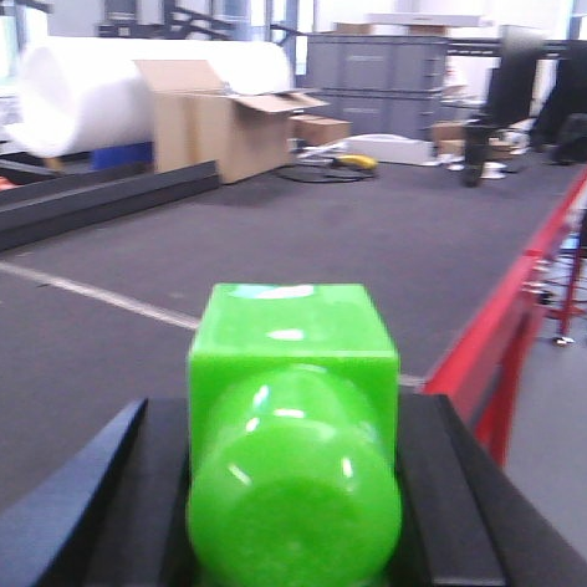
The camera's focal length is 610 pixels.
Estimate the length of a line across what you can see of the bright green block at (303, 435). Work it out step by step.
Actual span ≈ 3.1 cm
Opposite edges: (190, 435), (394, 435)
Span in pixels = 394 − 190 = 204 px
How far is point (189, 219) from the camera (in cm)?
133.9
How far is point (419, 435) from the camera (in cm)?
10.5
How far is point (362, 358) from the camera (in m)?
0.094
